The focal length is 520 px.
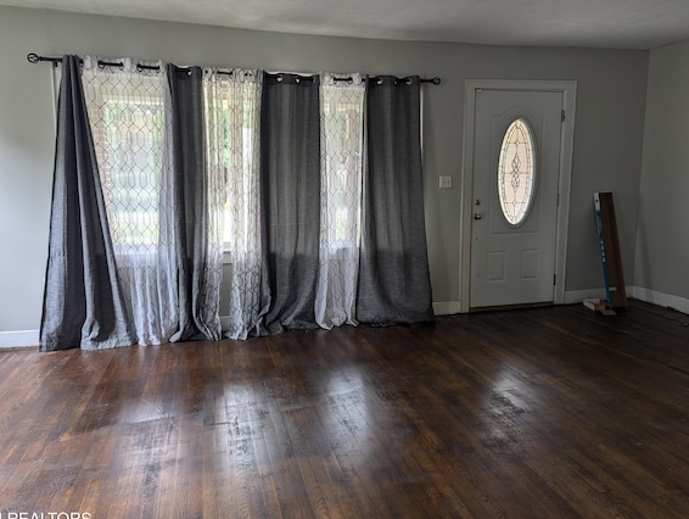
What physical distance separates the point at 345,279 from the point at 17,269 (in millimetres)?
2516

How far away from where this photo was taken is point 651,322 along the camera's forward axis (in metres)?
4.52

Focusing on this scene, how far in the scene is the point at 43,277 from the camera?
13.0 ft

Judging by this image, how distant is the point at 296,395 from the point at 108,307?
181cm

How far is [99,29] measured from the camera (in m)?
3.81

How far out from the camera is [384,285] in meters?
4.57

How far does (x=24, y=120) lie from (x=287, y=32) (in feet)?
6.77

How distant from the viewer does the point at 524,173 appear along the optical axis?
487 cm

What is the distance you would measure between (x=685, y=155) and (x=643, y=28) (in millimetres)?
1281

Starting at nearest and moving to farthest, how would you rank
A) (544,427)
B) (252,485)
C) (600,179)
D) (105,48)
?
(252,485) → (544,427) → (105,48) → (600,179)

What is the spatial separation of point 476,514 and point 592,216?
393 centimetres

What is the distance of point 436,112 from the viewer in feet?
15.0

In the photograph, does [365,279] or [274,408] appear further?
[365,279]

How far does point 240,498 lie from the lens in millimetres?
2153

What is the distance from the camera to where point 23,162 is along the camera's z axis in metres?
3.82

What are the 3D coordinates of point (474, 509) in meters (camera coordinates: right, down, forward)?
(0.52, 1.00, 2.07)

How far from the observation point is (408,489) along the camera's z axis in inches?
86.9

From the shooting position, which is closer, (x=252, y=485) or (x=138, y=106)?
(x=252, y=485)

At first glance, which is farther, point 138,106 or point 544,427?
point 138,106

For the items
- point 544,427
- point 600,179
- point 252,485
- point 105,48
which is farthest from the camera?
point 600,179

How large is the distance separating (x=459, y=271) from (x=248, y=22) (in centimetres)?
279

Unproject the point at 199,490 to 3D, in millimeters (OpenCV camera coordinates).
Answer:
(-613, 974, 2211)

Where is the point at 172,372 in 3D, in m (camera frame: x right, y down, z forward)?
(-1.16, 0.76, 3.52)
